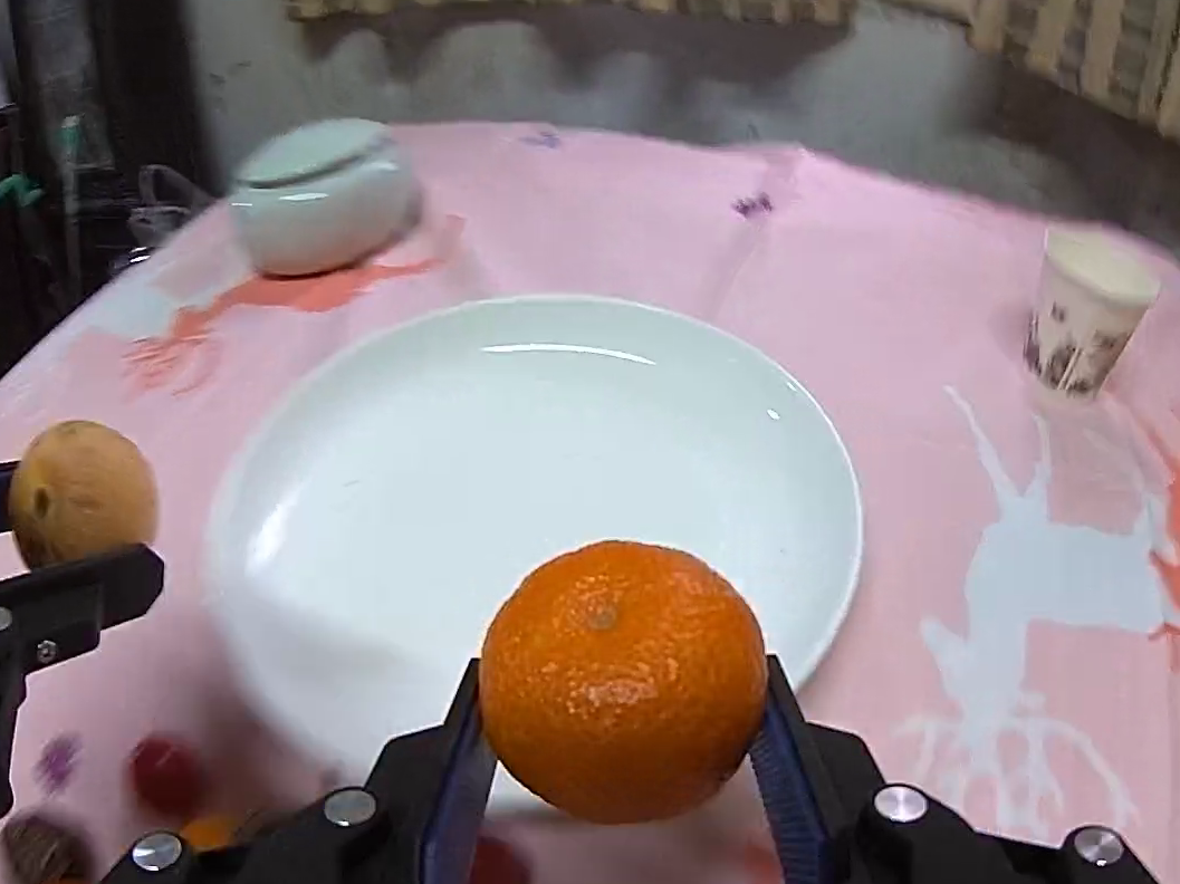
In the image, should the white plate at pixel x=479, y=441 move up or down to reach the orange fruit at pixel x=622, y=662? Down.
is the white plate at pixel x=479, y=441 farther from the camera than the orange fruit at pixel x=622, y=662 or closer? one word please Farther.
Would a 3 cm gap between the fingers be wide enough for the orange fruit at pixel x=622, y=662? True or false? False.
